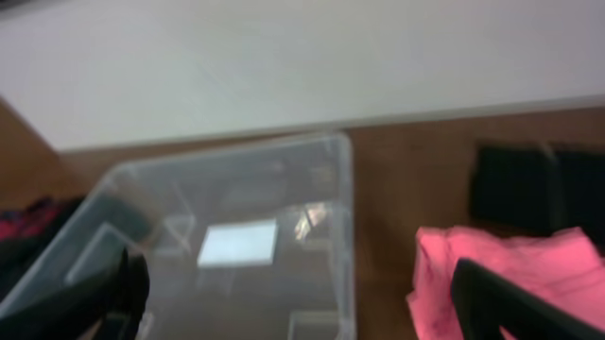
Operator: Would a move to the left bring the gripper in line with the container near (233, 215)? Yes or no?
Robot: yes
Operator: How far is the container from me, looking through this camera in mm? Digits only.
Robot: 511
